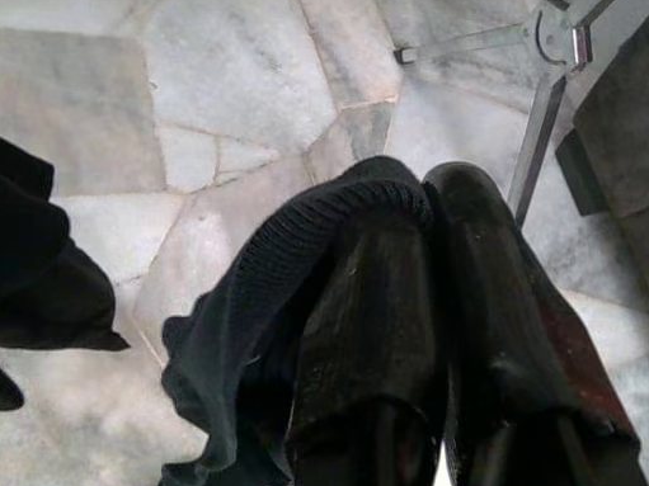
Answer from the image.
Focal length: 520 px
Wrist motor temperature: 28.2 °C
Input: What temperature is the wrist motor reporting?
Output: 28.2 °C
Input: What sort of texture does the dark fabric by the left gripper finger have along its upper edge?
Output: It has a ribbed texture, with many fine parallel ridges.
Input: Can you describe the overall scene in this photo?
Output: The camera looks down at a floor of pale, irregularly shaped stone pieces. Two dark gripper fingers reach in from the bottom, with dark ribbed fabric at the left one, and more dark fabric lies at the left edge. Grey metal legs joined at a hub stand in the upper right.
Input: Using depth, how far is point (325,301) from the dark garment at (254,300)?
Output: Somewhere around 2.8 cm.
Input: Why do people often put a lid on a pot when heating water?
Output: A lid traps heat and steam, so the water boils sooner.
